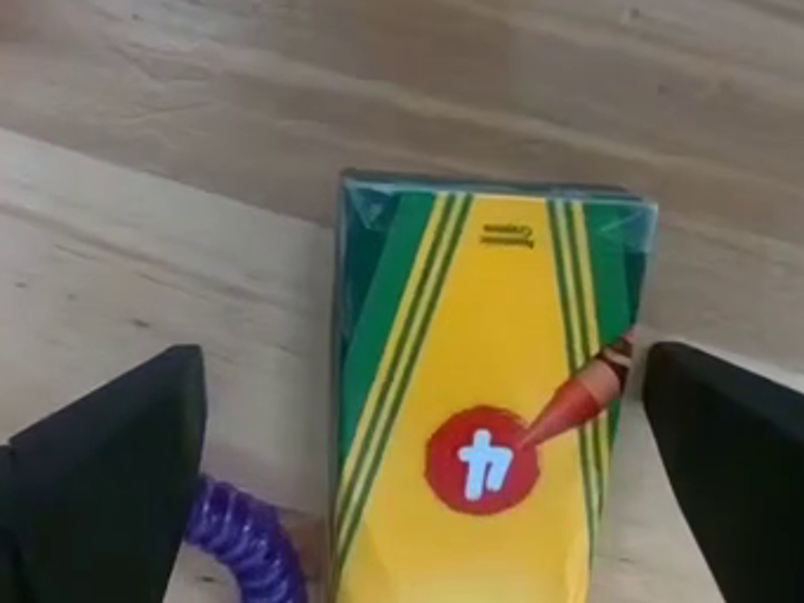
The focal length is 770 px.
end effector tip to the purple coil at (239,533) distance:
38 millimeters
